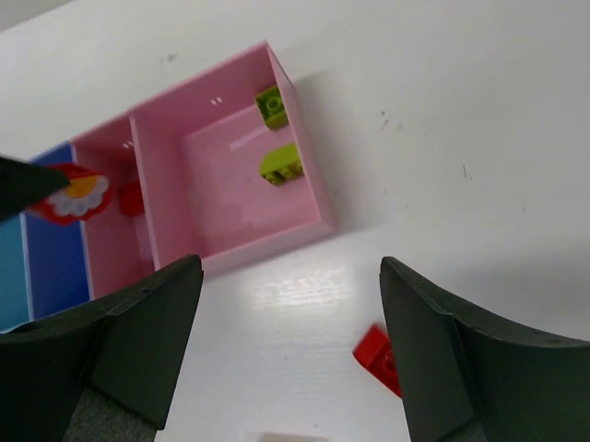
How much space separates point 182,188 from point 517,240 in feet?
1.04

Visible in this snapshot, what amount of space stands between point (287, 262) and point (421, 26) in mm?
262

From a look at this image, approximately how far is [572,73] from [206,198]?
0.35m

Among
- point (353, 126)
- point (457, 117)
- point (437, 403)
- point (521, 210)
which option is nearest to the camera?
point (437, 403)

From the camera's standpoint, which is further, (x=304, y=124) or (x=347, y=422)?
(x=304, y=124)

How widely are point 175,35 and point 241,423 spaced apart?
0.44m

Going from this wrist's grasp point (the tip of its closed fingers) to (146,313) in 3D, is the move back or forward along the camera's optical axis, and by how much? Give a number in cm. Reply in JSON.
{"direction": "back", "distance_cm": 5.0}

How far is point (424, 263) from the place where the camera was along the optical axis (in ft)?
1.02

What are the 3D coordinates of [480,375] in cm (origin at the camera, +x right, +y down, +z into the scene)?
(3.2, 2.8, 6.5)

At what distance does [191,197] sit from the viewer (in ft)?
1.27

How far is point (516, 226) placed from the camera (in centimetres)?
29.5

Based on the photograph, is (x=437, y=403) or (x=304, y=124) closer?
(x=437, y=403)

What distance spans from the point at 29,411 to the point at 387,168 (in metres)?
0.31

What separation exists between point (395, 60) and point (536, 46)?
12.1 cm

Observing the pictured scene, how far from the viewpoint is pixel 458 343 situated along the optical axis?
74 millimetres

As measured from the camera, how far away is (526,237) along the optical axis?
291 millimetres

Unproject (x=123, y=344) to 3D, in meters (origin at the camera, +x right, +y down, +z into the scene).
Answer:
(-0.043, 0.031, 0.087)

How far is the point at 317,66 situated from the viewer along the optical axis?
14.63 inches

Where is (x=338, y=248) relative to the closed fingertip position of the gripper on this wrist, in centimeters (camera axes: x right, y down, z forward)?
(3.9, 0.8, 18.6)

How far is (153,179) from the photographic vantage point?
338mm

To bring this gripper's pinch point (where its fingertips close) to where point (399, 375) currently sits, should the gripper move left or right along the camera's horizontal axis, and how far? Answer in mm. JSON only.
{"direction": "right", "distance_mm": 38}

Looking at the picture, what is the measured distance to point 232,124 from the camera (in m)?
0.39

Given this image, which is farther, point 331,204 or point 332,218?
point 331,204

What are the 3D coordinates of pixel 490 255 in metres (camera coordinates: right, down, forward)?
(0.155, 0.031, 0.297)

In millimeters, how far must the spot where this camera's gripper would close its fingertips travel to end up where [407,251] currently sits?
194

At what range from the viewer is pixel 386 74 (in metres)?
0.35

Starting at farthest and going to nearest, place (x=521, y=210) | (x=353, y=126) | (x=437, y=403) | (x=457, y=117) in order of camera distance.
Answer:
(x=353, y=126) → (x=457, y=117) → (x=521, y=210) → (x=437, y=403)
